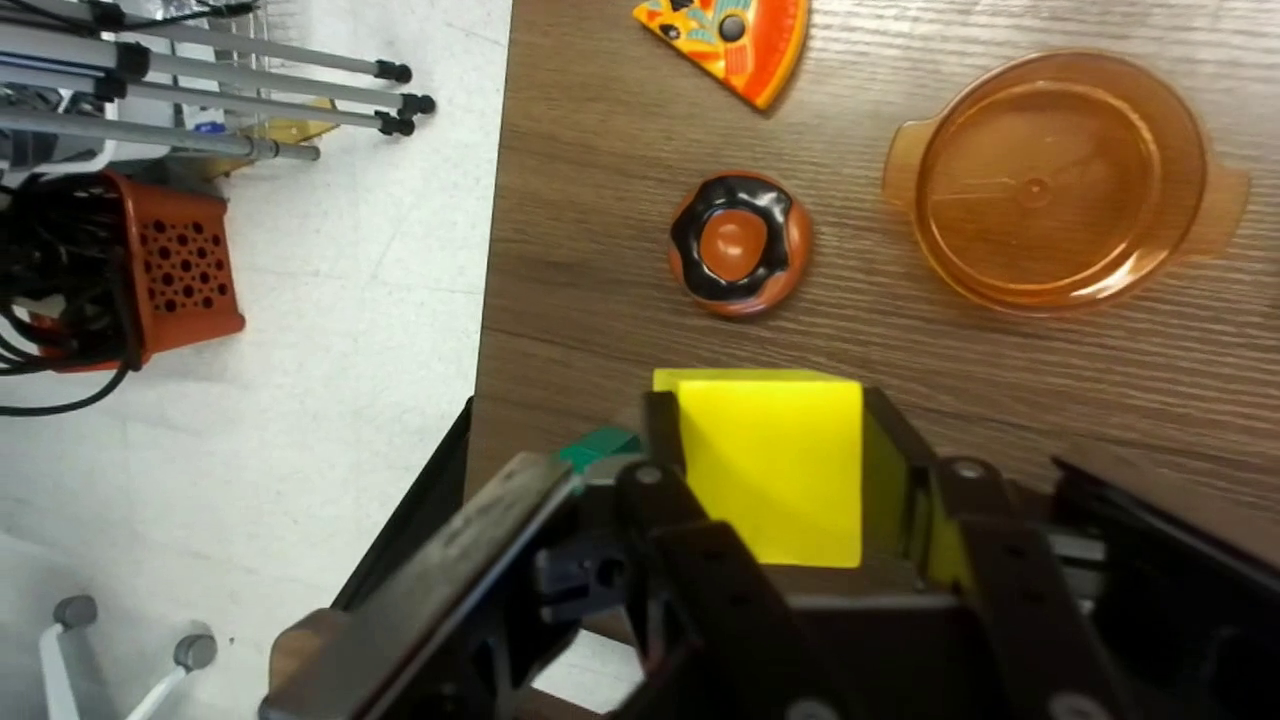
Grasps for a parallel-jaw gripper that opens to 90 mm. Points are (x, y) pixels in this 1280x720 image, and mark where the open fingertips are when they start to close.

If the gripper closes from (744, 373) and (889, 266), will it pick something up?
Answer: No

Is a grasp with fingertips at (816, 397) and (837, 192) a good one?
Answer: No

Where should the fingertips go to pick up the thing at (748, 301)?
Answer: [[745, 151], [746, 336]]

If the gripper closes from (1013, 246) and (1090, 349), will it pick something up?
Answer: Yes

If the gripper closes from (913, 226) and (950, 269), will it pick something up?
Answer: No

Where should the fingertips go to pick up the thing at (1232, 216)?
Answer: [[899, 272], [974, 229]]

